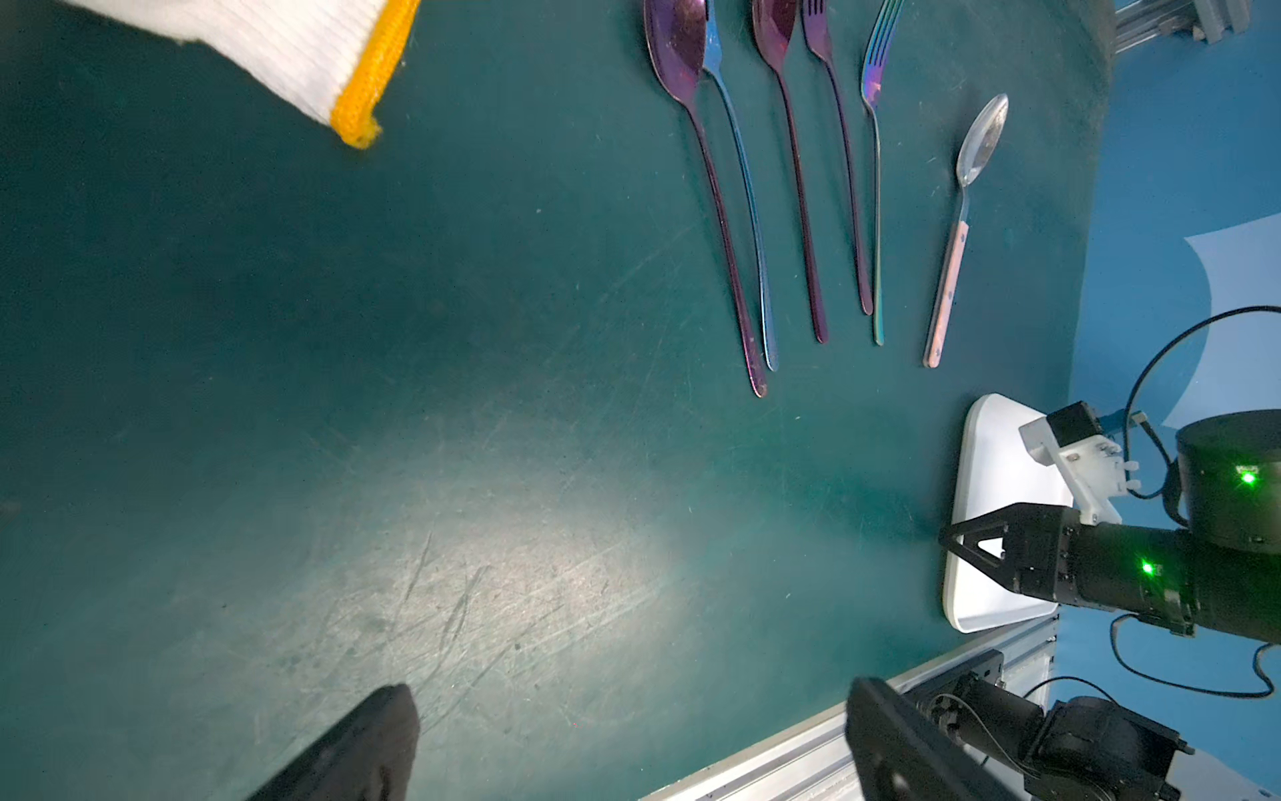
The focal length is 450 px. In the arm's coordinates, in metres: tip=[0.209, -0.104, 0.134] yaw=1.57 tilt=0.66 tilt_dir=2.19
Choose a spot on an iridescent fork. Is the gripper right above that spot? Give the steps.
Iridescent fork: pixel (877, 83)
Going straight down, the gripper lands at: (484, 513)
Offset right in the image ≈ 0.277 m
Offset up in the image ≈ 0.244 m
Image right, in the arm's axes = (cos(yaw), sin(yaw)) = (cos(1.57), sin(1.57)) = (0.001, 1.000)
Image up, in the arm's axes = (-sin(yaw), cos(yaw)) = (-1.000, 0.001)
Move = offset right * image right + offset up * image up = 0.277 * (0.001, 1.000) + 0.244 * (-1.000, 0.001) = (-0.244, 0.277) m
Target = tip + move = (0.209, -0.104) + (-0.244, 0.277) = (-0.035, 0.173) m
Length of the move = sqrt((-0.244)^2 + 0.277^2) = 0.369 m
Lined up (within 0.02 m)? 0.369 >= 0.02, so no
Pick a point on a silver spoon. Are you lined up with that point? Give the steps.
Silver spoon: pixel (948, 276)
Going straight down, the gripper lands at: (484, 513)
Offset right in the image ≈ 0.386 m
Offset up in the image ≈ 0.130 m
Image right, in the arm's axes = (cos(yaw), sin(yaw)) = (cos(1.57), sin(1.57)) = (0.001, 1.000)
Image up, in the arm's axes = (-sin(yaw), cos(yaw)) = (-1.000, 0.001)
Move = offset right * image right + offset up * image up = 0.386 * (0.001, 1.000) + 0.130 * (-1.000, 0.001) = (-0.130, 0.386) m
Target = tip + move = (0.209, -0.104) + (-0.130, 0.386) = (0.079, 0.282) m
Length of the move = sqrt((-0.130)^2 + 0.386^2) = 0.407 m
Lined up (within 0.02 m)? 0.407 >= 0.02, so no
